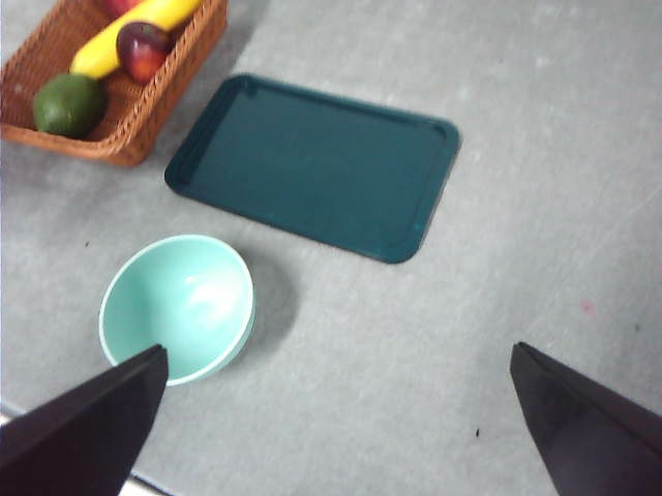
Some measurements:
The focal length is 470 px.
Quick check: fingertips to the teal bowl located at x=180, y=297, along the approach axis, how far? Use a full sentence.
Projected onto the approach axis, the distance from the fingertips to the teal bowl located at x=180, y=297 comes to 26.5 centimeters.
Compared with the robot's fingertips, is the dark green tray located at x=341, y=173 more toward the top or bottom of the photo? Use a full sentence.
The dark green tray located at x=341, y=173 is nearer the top of the photo than the robot's fingertips.
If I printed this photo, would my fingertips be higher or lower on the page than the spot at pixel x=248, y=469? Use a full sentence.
In the photo, the fingertips appear higher than the spot at pixel x=248, y=469.
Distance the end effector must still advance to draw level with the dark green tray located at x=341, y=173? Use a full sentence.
The approach depth from the fingertips to the dark green tray located at x=341, y=173 is about 34.6 centimeters.
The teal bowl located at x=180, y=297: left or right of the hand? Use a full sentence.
To reach the teal bowl located at x=180, y=297, the hand has to go left.
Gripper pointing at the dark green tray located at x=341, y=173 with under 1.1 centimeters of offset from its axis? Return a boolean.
False
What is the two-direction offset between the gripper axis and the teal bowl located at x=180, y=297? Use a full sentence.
In the tool frame, pointing the fingers straight at the teal bowl located at x=180, y=297 calls for a shift of 14.0 centimeters to the left and 11.9 centimeters down.
